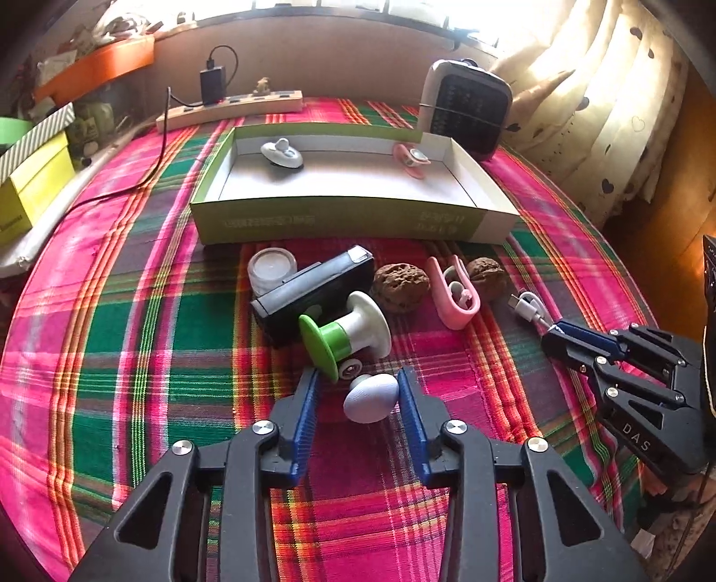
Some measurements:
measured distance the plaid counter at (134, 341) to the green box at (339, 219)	6 inches
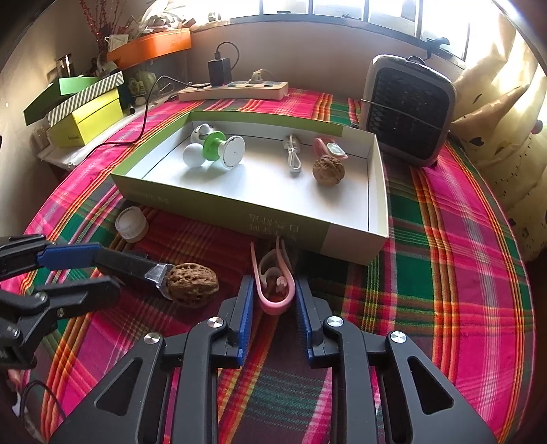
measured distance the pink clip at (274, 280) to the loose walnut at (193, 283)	2 inches
